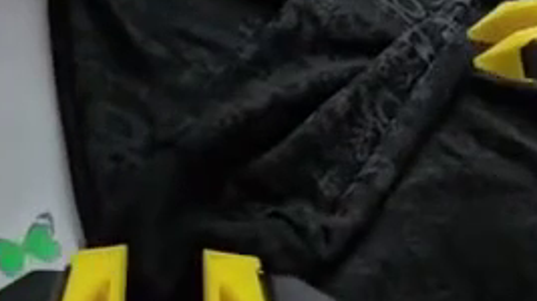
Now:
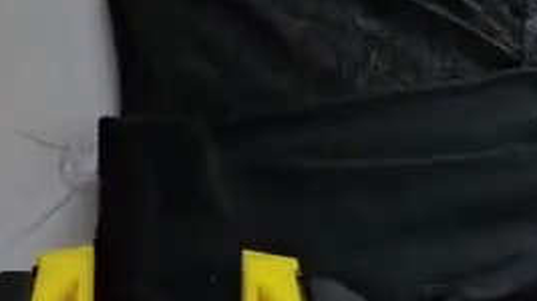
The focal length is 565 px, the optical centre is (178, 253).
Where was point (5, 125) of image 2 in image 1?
out of view
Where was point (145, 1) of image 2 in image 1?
out of view
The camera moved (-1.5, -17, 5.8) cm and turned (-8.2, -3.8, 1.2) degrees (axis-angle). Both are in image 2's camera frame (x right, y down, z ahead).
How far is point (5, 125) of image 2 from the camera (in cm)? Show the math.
In image 1: out of view, so can't triangulate
Depth ≈ 21.5 cm
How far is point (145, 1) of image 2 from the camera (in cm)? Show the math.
In image 1: out of view, so can't triangulate
Depth ≈ 23.7 cm
